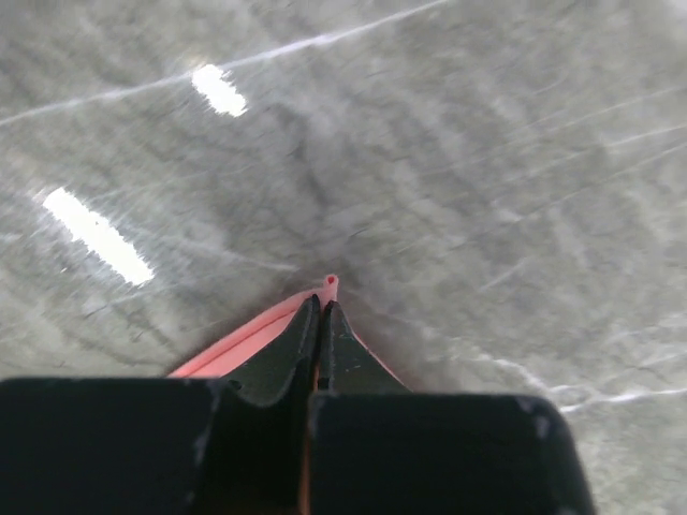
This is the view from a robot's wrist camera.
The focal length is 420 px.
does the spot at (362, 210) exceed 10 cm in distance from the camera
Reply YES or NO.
YES
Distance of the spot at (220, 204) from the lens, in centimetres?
16.8
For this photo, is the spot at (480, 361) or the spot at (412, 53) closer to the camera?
spot at (412, 53)
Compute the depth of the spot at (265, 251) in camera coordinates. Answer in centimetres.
17.7
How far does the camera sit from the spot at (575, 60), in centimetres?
18.0
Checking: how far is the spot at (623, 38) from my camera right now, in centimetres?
18.2
